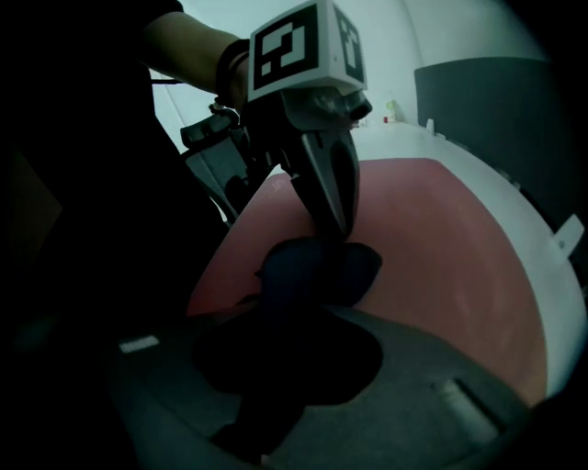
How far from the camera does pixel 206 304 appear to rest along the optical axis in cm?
13.2

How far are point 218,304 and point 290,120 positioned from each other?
0.176 metres

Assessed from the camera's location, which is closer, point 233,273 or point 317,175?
point 317,175

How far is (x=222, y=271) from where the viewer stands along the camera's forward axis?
0.523 ft

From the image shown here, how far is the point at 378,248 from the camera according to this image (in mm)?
129

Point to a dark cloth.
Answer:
(311, 270)

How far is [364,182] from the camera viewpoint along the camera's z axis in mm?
214

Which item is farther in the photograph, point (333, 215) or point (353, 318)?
point (333, 215)

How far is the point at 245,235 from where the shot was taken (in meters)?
0.195

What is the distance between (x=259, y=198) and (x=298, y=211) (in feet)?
0.343

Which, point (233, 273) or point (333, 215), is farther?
point (233, 273)

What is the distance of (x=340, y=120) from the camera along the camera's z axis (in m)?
0.095

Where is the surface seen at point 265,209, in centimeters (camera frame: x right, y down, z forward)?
(-4.6, -3.9, 22.7)

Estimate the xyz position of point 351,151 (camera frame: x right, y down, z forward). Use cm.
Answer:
(6.3, -8.8, 13.0)

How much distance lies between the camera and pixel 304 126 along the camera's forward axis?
8.0cm

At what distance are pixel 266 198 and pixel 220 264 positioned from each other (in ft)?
0.474

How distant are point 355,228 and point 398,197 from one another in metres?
0.088

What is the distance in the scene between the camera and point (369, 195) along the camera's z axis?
18.9 cm
